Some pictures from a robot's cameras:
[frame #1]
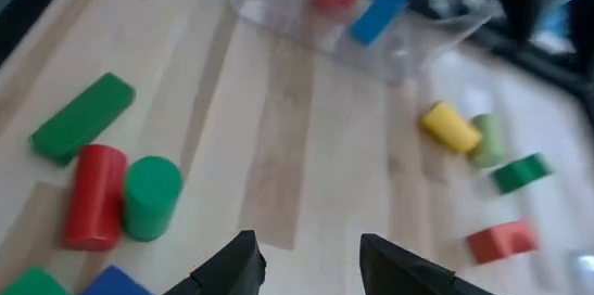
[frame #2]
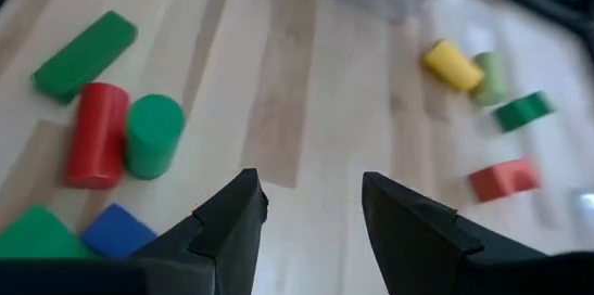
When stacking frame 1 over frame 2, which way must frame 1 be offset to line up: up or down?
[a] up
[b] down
a

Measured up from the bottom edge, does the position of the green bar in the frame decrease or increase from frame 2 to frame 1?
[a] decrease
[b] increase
a

